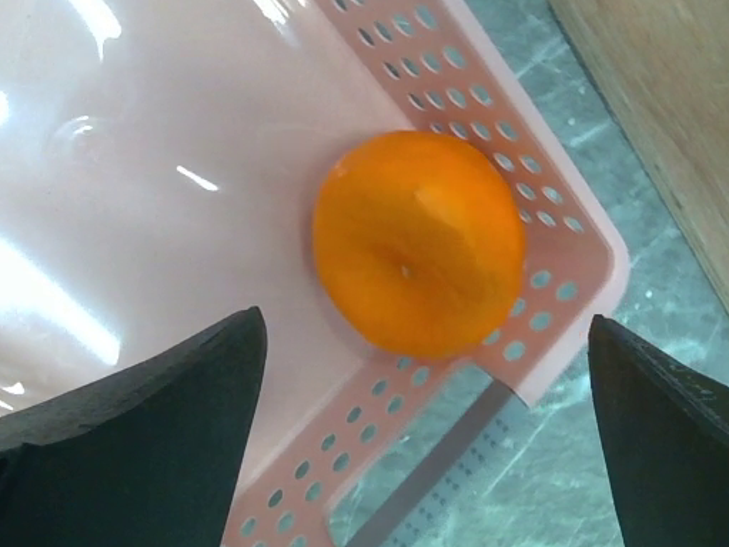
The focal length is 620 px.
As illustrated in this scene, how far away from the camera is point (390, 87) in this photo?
0.786ft

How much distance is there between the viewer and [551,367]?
0.21 meters

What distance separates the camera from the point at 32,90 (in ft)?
0.70

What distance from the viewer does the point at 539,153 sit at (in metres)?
0.19

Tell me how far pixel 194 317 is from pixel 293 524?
86 millimetres

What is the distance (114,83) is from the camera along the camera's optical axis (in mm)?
220

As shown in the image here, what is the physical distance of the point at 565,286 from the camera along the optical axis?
0.726 feet

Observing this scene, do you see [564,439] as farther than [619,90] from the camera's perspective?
Yes

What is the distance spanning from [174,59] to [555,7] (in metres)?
0.16

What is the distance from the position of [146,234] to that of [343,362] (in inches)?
3.70

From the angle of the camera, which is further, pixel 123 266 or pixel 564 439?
pixel 564 439

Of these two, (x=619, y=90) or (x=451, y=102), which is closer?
(x=451, y=102)

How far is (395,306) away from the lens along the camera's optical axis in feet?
0.70

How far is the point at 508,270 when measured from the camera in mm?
202

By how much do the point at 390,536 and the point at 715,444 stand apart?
0.493 ft

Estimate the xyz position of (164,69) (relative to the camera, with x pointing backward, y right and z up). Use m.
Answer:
(-0.223, -0.068, 0.071)

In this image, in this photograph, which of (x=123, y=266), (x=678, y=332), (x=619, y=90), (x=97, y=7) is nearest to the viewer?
(x=97, y=7)

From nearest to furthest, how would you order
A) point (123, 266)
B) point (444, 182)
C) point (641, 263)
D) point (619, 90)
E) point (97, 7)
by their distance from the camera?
point (444, 182)
point (97, 7)
point (123, 266)
point (619, 90)
point (641, 263)

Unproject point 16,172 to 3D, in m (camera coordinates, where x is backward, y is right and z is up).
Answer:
(-0.218, -0.113, 0.034)

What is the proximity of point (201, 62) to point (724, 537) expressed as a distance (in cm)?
21.4

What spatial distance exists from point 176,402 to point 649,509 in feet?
0.26

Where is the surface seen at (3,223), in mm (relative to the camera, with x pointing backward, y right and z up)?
(-221, -118, 17)

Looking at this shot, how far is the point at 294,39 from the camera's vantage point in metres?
0.23
